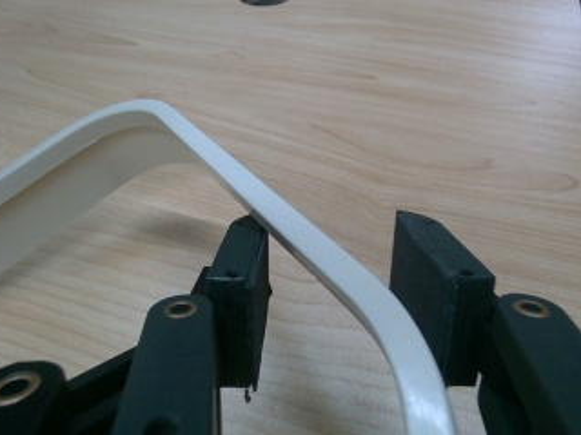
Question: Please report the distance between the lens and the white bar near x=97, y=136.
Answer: 6.3 inches.

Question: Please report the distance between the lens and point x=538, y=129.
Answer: 8.7 inches.

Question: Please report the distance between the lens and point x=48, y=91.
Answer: 10.2 inches.

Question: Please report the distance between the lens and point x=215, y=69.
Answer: 10.5 inches.

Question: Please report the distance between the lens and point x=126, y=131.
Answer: 6.5 inches.

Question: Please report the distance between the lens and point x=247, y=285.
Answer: 2.9 inches.

